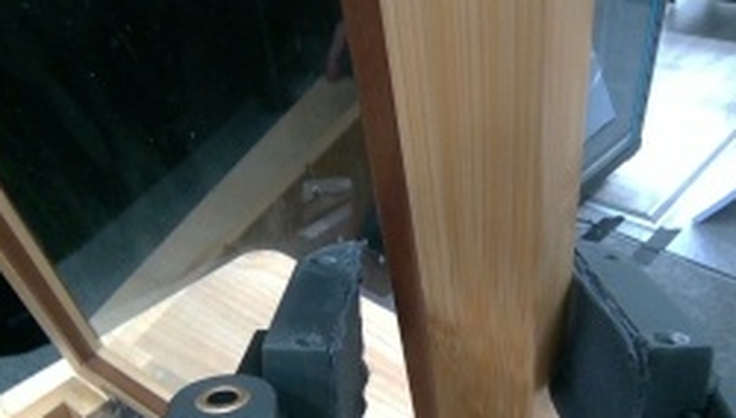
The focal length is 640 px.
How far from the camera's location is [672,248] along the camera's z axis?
1553 millimetres

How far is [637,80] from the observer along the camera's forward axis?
1810mm

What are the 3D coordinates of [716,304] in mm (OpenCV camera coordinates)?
(778, 213, 1366)

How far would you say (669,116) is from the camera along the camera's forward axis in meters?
2.193

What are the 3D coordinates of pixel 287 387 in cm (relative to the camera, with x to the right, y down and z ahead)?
(-0.9, 2.1, 7.4)

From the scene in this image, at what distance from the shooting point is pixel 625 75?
1.768 m

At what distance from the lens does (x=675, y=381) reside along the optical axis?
69mm

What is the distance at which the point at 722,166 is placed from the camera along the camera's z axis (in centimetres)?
187.7

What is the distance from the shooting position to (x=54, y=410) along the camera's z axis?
28.8 cm

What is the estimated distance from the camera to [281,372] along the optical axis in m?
0.074

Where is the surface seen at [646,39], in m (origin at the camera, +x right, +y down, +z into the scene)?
(0.773, -0.469, 1.763)

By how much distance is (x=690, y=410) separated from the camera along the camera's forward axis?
0.228ft
